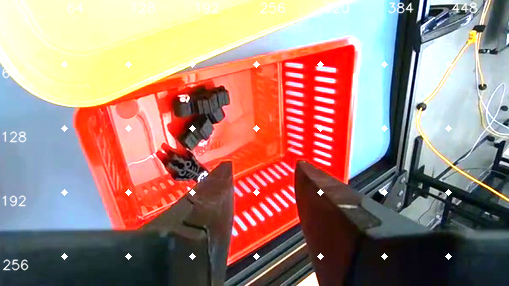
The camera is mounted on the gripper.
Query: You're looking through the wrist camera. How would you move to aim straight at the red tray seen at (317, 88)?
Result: right: 4.3 cm, then up: 1.5 cm
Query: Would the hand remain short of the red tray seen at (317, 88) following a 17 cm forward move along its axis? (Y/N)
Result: N
